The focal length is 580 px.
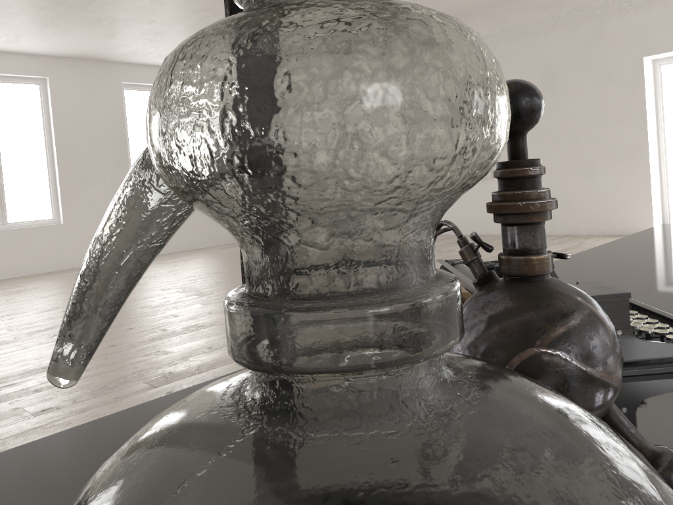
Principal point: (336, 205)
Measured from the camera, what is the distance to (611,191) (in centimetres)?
888

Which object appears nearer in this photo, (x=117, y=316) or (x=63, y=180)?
(x=117, y=316)

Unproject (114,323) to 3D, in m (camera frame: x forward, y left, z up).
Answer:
(5.44, 2.08, -1.10)

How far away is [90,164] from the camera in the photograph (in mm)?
10832

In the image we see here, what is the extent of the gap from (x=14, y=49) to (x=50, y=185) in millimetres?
2381

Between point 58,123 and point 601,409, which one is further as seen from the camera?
point 58,123

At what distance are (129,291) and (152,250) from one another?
2 centimetres

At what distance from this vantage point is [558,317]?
1.23 feet

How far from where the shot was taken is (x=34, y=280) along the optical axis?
9.22 meters

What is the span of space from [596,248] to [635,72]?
8006 mm

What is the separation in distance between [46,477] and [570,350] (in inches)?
18.8

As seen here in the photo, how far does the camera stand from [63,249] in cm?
1044

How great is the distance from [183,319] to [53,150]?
664 cm

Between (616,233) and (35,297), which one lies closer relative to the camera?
(35,297)

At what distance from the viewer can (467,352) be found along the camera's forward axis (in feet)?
1.30

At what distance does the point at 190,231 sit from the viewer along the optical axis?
40.3 feet

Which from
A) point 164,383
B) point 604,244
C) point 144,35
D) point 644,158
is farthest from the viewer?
point 144,35

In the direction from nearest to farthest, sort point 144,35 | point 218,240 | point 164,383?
point 164,383 → point 144,35 → point 218,240

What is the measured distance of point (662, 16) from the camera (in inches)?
323

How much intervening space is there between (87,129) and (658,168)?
9.73 metres

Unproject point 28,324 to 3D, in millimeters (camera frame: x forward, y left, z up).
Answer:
(5738, 3041, -1170)

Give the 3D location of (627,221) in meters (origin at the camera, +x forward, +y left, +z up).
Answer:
(8.75, -4.39, -0.24)

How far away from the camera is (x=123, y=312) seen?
5.94 meters
